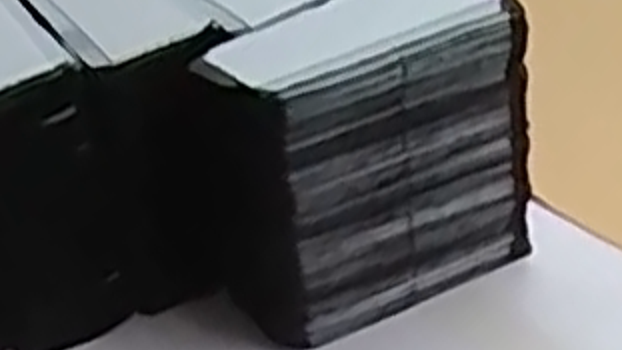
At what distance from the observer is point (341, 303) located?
630mm

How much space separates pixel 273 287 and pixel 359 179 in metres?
0.128

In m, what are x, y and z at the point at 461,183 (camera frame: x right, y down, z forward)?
(0.081, 0.004, 0.644)

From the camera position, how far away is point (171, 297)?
661 millimetres

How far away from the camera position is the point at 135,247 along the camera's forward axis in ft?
2.011

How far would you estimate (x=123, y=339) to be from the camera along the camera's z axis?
25.70 inches

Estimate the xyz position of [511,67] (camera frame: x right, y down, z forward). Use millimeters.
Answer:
(105, -57, 628)

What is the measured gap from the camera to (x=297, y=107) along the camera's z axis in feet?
1.842

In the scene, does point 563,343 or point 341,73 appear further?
point 563,343

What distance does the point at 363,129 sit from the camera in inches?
23.16

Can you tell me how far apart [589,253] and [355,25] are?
0.185m

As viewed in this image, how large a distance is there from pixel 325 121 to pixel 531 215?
0.171 metres

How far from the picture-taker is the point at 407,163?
61.5 centimetres

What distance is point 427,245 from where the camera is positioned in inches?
25.55

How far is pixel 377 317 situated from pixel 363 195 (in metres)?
0.078

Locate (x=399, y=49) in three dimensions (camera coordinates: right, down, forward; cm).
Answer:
(4.3, -6.2, 58.3)

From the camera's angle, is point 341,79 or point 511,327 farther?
point 511,327

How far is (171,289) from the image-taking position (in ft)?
2.153

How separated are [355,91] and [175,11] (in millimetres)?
337

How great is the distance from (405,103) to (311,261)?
9.4 centimetres
